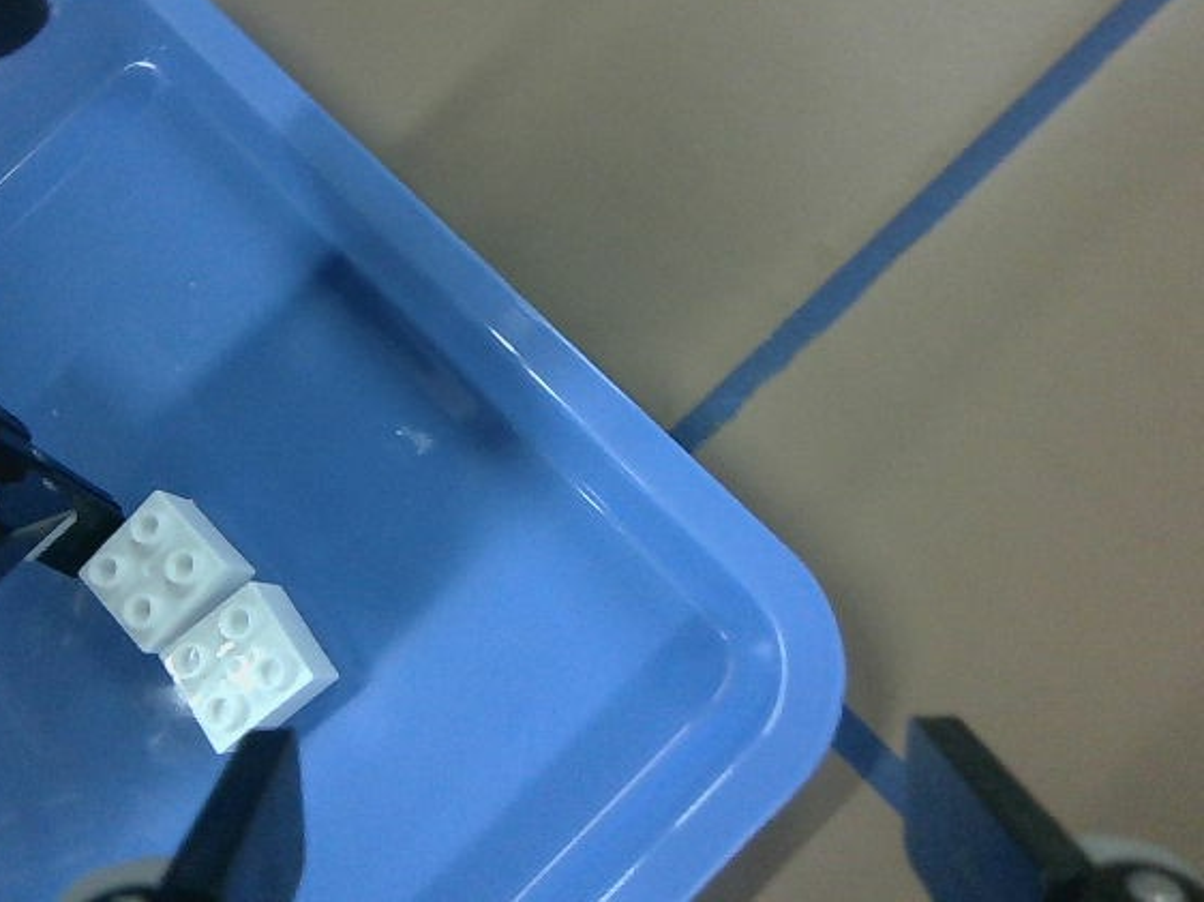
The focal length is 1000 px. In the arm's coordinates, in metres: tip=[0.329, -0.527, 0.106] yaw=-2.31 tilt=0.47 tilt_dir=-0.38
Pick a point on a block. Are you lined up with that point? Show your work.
Block: pixel (249, 665)
Spot straight below the gripper: (645, 737)
Offset right in the picture ≈ -0.100 m
Offset up in the picture ≈ 0.020 m
Picture right, in the arm's axes = (cos(yaw), sin(yaw)) = (cos(-2.31), sin(-2.31)) = (-0.674, -0.739)
Picture up, in the arm's axes = (-sin(yaw), cos(yaw)) = (0.739, -0.674)
Move = offset right * picture right + offset up * picture up = -0.100 * (-0.674, -0.739) + 0.020 * (0.739, -0.674) = (0.082, 0.060) m
Target = tip + move = (0.329, -0.527) + (0.082, 0.060) = (0.411, -0.467) m
Distance to move = sqrt(0.082^2 + 0.060^2) = 0.102 m
Lined up (within 0.02 m)? 0.102 >= 0.02, so no
